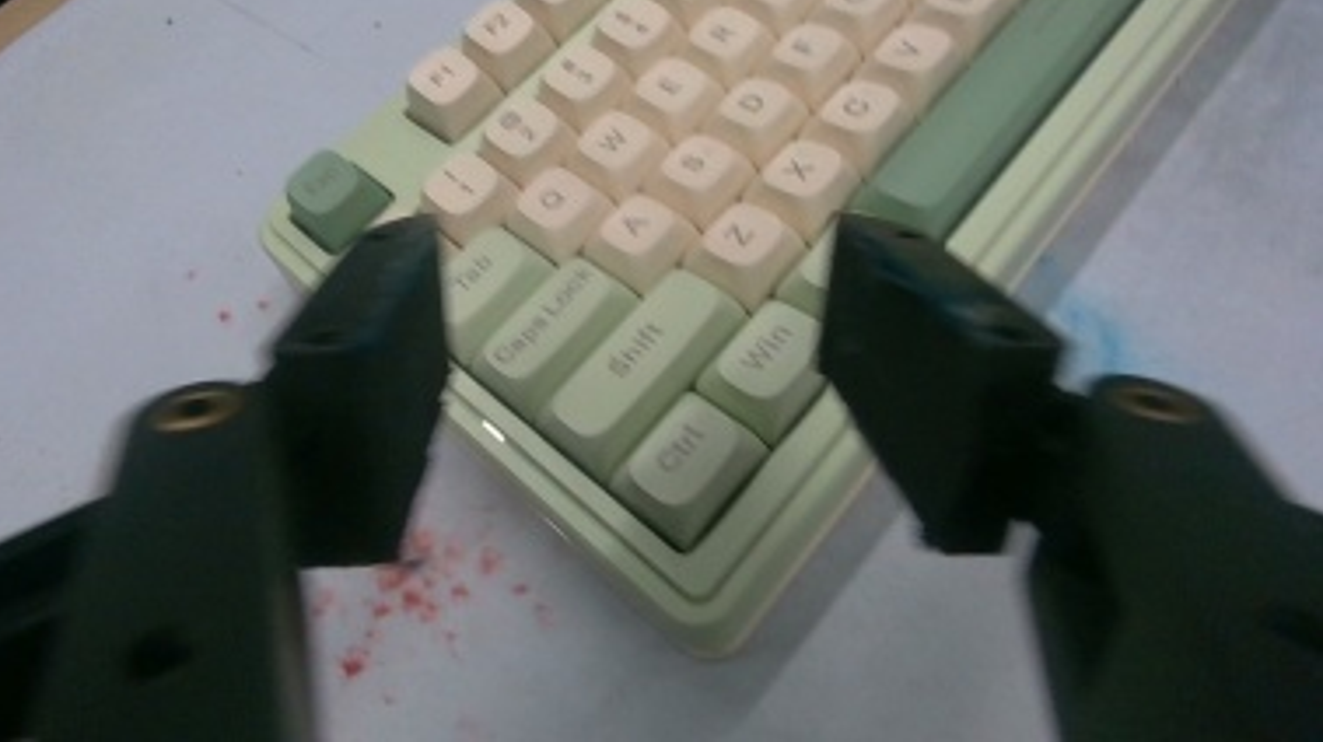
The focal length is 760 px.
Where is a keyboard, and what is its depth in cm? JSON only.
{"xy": [750, 68], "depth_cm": 17.0}
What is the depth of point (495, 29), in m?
0.182
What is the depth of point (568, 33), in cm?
18.7
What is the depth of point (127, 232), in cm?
24.1
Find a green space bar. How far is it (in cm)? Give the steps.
Position in the image: (953, 155)
Edges: (1003, 30), (1070, 86)
Apparent span = √((1070 − 1003)² + (86 − 30)²) = 87 px
Actual span ≈ 1.7 cm
Depth = focal length × actual span ÷ apparent span = 760 × 1.7 ÷ 87 = 14.9 cm
